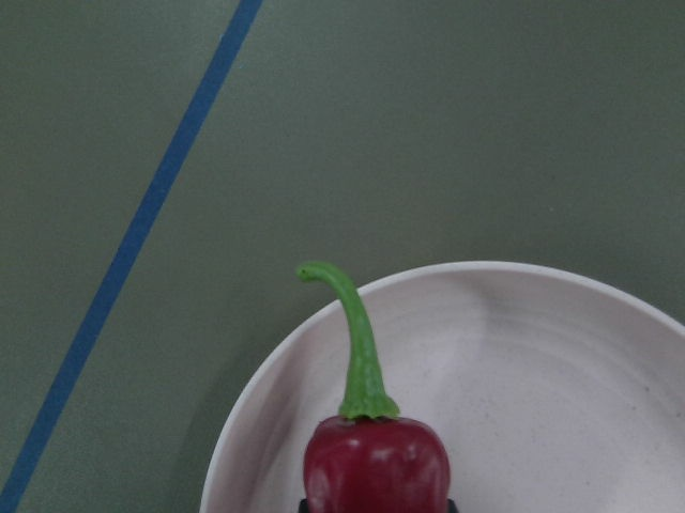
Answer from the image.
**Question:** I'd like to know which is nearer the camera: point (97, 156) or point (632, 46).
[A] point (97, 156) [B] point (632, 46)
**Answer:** [B] point (632, 46)

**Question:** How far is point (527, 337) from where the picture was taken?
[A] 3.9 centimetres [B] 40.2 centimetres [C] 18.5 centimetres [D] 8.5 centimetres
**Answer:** [C] 18.5 centimetres

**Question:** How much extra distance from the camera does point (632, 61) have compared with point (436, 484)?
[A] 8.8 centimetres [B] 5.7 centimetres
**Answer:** [B] 5.7 centimetres

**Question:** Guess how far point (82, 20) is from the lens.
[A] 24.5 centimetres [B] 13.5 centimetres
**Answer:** [A] 24.5 centimetres

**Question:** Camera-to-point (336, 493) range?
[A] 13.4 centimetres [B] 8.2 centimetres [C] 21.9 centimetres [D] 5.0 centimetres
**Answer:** [A] 13.4 centimetres

